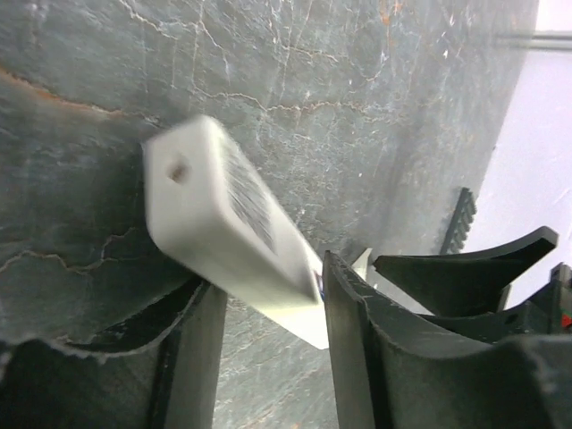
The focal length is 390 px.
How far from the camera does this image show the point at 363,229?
27.2 cm

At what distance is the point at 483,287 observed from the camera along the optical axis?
26.9cm

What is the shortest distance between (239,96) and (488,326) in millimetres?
158

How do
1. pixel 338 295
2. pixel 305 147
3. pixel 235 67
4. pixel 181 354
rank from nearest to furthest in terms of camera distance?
1. pixel 181 354
2. pixel 338 295
3. pixel 235 67
4. pixel 305 147

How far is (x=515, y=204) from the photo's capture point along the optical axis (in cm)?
76.3

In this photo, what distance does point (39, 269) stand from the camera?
0.094 metres

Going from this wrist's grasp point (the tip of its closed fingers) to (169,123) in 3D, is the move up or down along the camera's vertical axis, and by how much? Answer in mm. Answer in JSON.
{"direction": "up", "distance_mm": 46}

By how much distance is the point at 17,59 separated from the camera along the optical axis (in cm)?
7.8

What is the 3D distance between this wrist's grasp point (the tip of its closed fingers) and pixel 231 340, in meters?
0.049

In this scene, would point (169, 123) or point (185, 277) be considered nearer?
point (169, 123)

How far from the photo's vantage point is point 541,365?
3.3 centimetres

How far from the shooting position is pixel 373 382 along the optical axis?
67mm

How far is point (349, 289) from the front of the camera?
0.105 meters

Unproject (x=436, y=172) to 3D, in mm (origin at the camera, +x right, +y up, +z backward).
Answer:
(157, 44, -404)

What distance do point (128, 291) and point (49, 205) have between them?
38 mm

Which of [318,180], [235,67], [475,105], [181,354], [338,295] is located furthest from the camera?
[475,105]

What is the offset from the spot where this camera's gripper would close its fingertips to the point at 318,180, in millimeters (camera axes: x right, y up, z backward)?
(21, 37, -49)

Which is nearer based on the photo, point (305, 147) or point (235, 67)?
point (235, 67)

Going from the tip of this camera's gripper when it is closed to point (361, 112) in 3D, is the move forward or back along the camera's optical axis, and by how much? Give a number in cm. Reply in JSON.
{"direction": "forward", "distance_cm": 6.8}

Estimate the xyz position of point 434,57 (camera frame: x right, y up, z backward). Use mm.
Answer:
(114, 121, -296)

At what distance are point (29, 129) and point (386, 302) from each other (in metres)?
0.093

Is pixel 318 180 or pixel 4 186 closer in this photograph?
pixel 4 186

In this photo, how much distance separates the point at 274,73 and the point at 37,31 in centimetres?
8.3

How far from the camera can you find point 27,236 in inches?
3.50

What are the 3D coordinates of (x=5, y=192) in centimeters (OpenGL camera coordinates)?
(-6.1, 0.5, -8.3)

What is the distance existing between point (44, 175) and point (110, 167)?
1.7cm

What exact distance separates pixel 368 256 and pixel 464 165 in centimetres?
31.0
